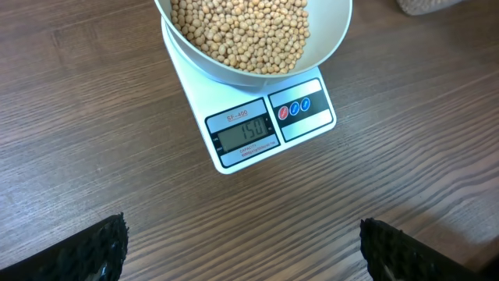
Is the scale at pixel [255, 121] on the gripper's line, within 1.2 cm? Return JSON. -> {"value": false}
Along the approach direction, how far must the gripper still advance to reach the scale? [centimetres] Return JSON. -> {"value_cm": 17.8}
